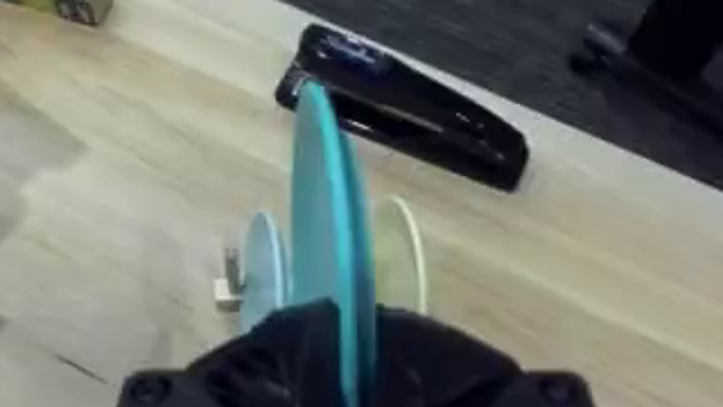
Q: Camera distance of the surface at column 215, row 32?
A: Roughly 63.3 centimeters.
Q: Give the depth of the dish rack @ column 231, row 281 relative to the camera.
A: Roughly 49.6 centimeters.
Q: What distance is the surface at column 118, row 78 from the camera at?
A: Roughly 60.4 centimeters.
Q: Guess how far the surface at column 177, row 32 is from the lens.
A: Roughly 62.9 centimeters.
Q: Checking: how far is the surface at column 448, row 286 from my camera right now?
A: Roughly 54.7 centimeters.
Q: What is the distance between the camera and the surface at column 518, row 170?
A: Roughly 57.4 centimeters.
